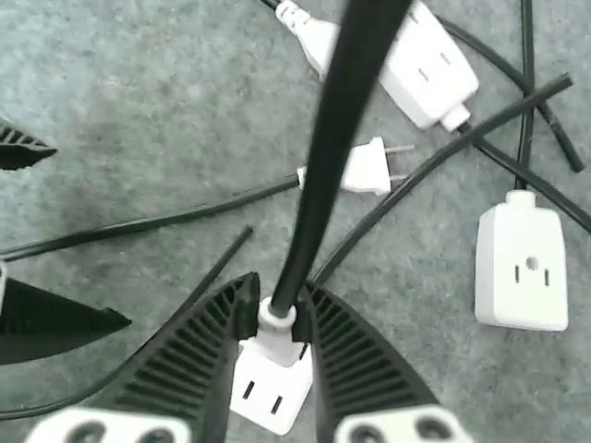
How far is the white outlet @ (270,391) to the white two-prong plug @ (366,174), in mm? roughly 100 millimetres
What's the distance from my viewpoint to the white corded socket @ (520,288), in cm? roughly 16.4 centimetres
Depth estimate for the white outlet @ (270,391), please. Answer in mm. roughly 176 millimetres
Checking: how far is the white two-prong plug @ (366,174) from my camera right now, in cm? roughly 17.8 centimetres
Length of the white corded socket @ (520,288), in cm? roughly 5.8 centimetres
